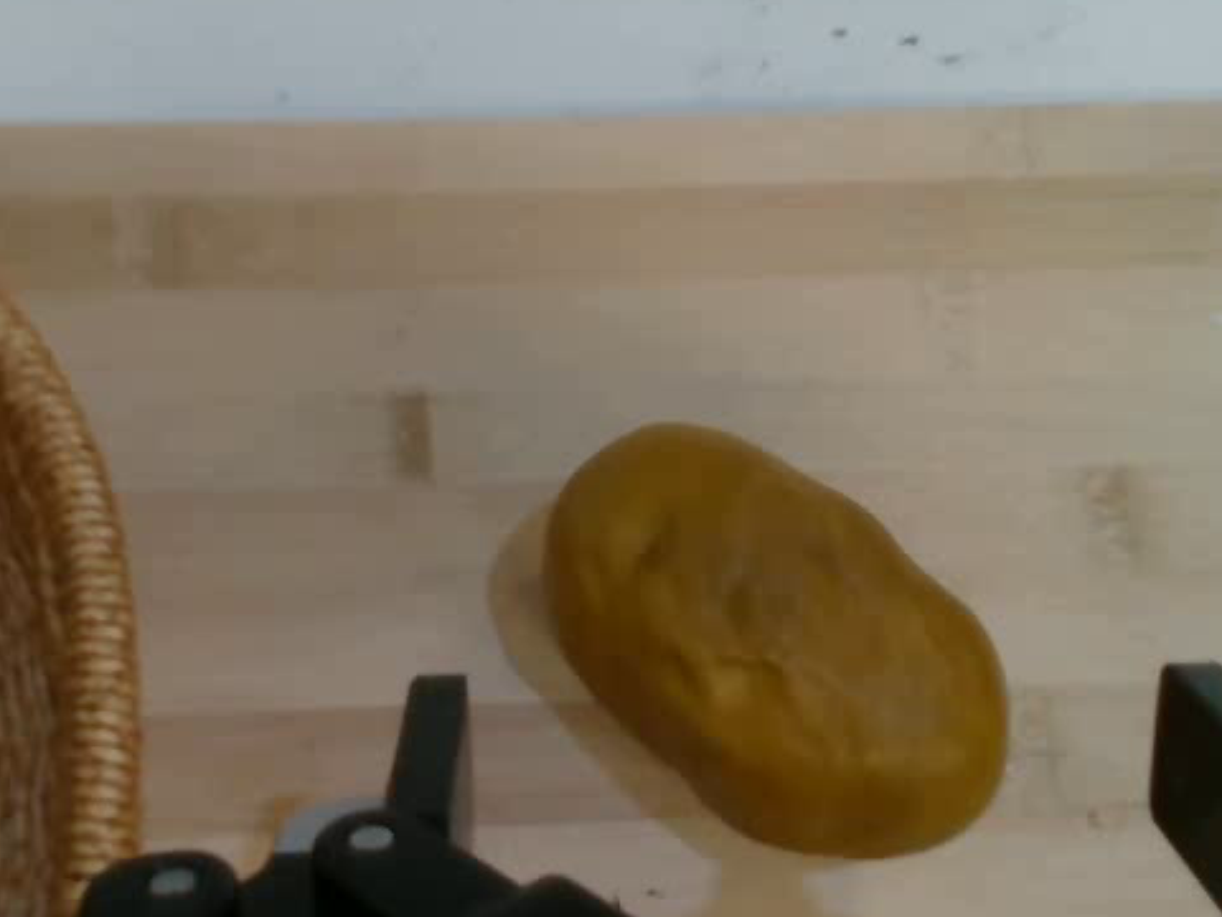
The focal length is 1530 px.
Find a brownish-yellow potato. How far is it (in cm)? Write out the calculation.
Position in the image: (748, 618)
Edge pixels: (583, 468), (966, 822)
Size in the image = √((966 - 583)² + (822 - 468)²) = 522 px
True size ≈ 9.1 cm
Distance from the camera = focal length · true size / size in the image = 1530 · 9.1 / 522 = 26.7 cm
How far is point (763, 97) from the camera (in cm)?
38.8
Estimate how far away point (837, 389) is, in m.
0.34
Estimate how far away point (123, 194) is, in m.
0.35
